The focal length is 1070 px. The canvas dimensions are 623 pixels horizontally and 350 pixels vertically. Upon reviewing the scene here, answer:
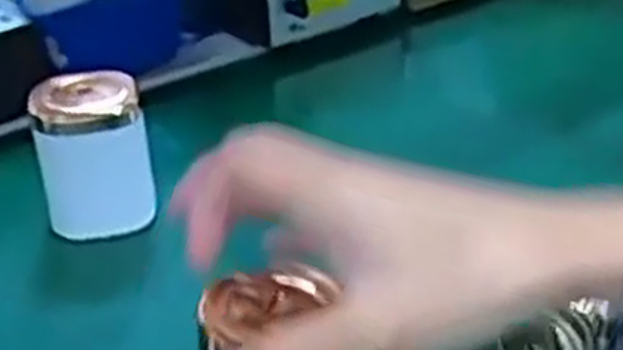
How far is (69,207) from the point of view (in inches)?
22.78

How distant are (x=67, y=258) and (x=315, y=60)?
27.4cm

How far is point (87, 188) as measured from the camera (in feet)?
1.902

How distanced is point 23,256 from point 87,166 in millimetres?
58

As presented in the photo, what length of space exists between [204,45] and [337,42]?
0.315 feet

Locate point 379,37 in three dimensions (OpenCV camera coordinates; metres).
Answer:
(0.052, -0.104, 0.807)

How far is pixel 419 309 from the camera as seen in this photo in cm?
33.1

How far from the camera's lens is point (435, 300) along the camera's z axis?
0.330m

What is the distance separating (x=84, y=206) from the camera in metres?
0.580

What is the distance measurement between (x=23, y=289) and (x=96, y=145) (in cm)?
8.3

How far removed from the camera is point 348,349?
33.9 cm

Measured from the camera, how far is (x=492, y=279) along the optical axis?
331 millimetres

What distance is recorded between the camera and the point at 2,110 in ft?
2.261

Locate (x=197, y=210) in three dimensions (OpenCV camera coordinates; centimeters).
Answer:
(-4.0, 1.3, 38.6)

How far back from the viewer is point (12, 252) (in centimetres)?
58.4

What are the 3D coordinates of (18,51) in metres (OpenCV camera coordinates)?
(-0.180, -0.077, 0.682)
